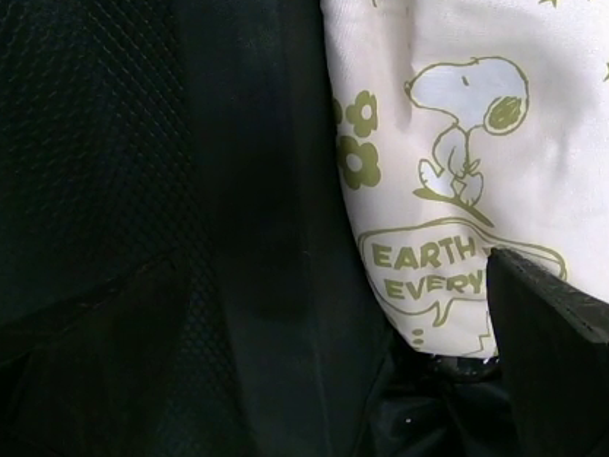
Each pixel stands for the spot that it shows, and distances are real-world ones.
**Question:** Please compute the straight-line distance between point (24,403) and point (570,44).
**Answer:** 5.4 inches

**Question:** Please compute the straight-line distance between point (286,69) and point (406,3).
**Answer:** 1.6 inches

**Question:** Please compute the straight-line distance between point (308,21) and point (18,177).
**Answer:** 4.1 inches

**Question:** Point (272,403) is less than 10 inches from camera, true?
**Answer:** Yes

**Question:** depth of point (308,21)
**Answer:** 5.7 inches

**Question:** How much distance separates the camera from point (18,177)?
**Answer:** 7.3 inches

